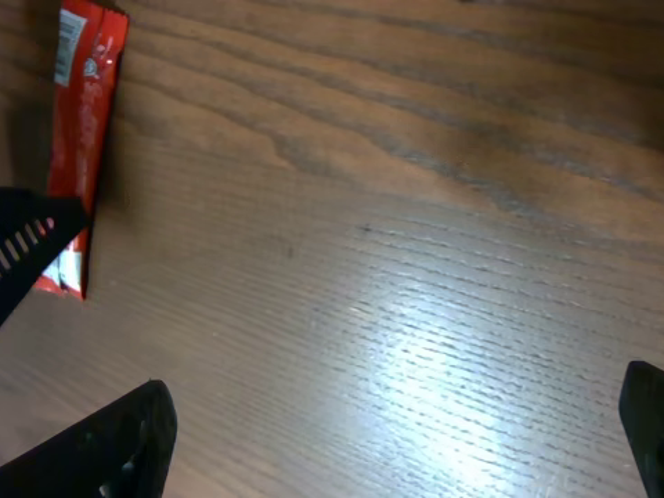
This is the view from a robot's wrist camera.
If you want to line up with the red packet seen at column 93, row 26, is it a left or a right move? Left
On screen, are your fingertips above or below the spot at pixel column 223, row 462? Above
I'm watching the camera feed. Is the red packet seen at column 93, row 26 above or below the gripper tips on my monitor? Above
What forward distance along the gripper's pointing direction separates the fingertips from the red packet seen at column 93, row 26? Around 15.5 cm
